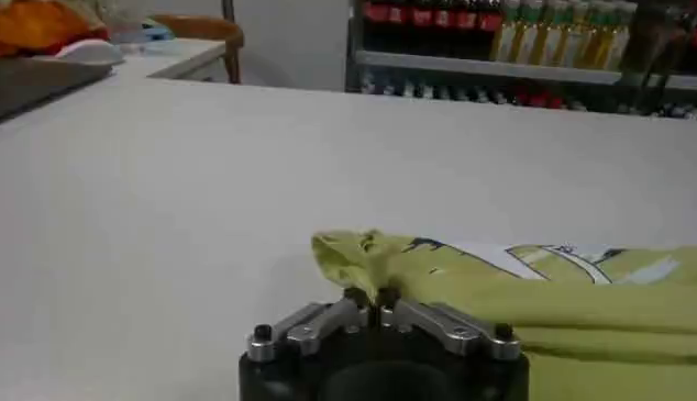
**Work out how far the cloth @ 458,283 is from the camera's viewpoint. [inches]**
8.9 inches

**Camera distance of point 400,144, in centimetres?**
44.1 centimetres

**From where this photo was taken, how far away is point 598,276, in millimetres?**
249 millimetres

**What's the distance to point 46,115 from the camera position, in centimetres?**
45.7 centimetres

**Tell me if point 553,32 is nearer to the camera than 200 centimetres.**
Yes

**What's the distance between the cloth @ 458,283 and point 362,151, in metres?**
0.229 metres

